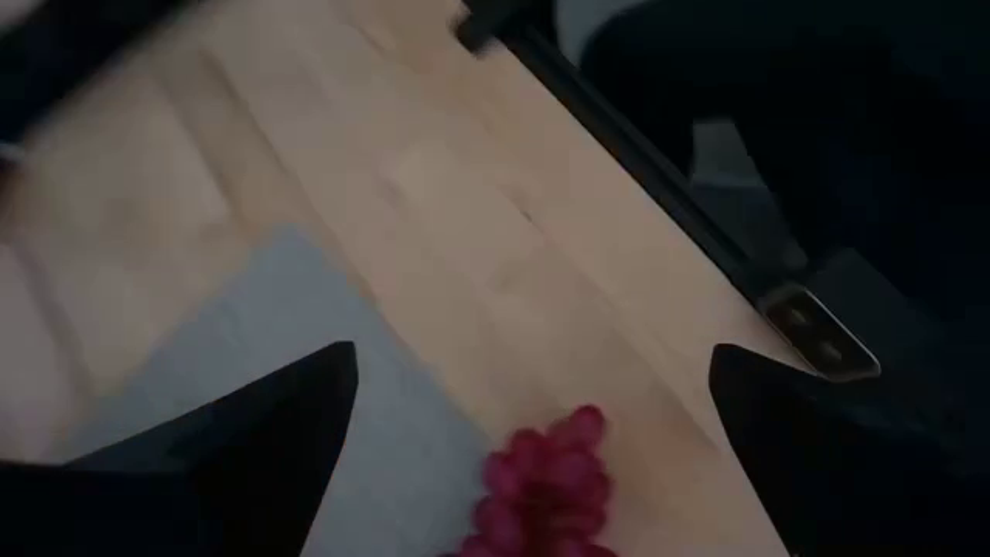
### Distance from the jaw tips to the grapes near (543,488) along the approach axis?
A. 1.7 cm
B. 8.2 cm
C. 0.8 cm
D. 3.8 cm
B. 8.2 cm

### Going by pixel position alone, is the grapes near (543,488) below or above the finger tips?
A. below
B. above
A. below

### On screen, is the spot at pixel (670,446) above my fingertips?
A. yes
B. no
B. no

